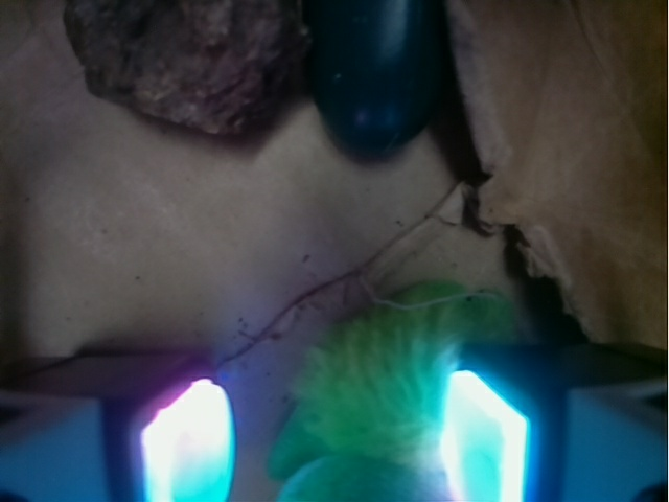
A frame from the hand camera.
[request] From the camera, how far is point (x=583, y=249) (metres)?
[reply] 0.075 m
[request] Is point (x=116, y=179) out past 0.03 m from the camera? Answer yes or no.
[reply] yes
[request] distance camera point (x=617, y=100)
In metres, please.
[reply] 0.076 m
